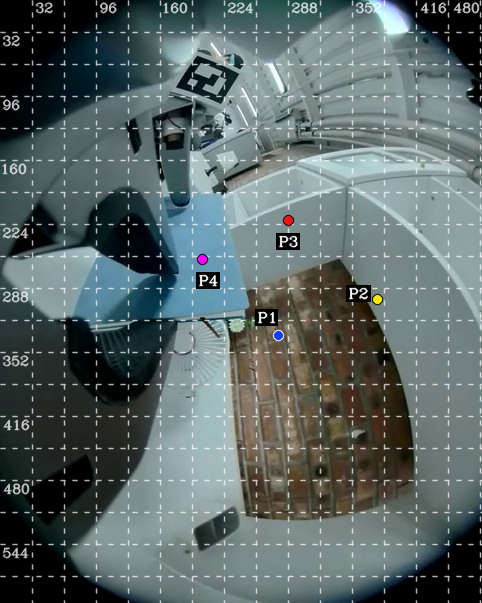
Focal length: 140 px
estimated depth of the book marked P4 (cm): 9
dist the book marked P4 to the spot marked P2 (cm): 38
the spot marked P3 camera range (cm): 28
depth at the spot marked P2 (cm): 26
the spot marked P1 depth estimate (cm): 44
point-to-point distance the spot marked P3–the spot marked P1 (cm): 33
